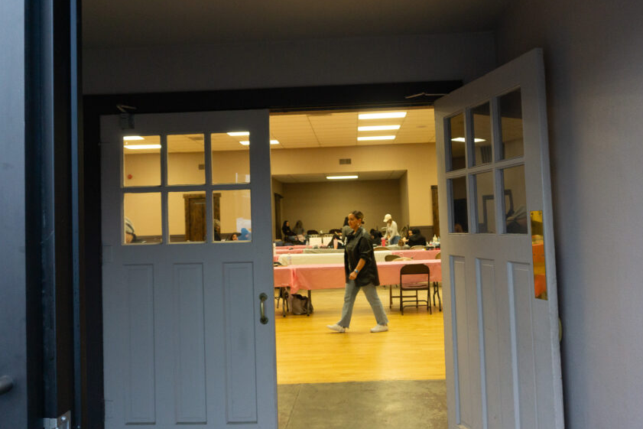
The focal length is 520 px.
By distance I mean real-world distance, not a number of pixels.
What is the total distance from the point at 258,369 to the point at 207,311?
510 mm

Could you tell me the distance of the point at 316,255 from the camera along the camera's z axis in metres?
9.45

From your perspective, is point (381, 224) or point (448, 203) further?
point (381, 224)

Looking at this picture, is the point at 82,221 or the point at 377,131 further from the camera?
the point at 377,131

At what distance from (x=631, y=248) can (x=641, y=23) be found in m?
0.80

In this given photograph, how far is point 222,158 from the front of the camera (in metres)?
3.57

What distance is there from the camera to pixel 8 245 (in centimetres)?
88

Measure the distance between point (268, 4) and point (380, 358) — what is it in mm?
4169

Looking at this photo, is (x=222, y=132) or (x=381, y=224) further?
(x=381, y=224)

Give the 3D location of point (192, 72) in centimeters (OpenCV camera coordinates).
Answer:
(-89, -98, 361)

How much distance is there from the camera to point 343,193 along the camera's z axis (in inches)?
755

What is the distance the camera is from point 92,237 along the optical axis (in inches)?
142

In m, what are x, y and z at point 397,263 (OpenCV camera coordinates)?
(1.28, 0.81, 8.66)

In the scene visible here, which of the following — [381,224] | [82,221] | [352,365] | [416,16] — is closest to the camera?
[82,221]

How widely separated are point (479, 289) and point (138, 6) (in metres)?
2.50

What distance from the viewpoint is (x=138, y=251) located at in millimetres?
3558

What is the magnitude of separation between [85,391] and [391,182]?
1831cm

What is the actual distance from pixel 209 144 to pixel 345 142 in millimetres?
10040

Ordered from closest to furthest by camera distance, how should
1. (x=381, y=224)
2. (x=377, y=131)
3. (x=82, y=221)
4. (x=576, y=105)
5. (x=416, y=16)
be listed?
(x=82, y=221) → (x=576, y=105) → (x=416, y=16) → (x=377, y=131) → (x=381, y=224)

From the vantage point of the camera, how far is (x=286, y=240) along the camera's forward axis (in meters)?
13.4

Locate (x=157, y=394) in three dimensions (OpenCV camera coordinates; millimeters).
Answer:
(-1081, 1182, 3513)

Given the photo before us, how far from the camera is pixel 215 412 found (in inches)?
137

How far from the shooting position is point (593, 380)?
7.44 feet
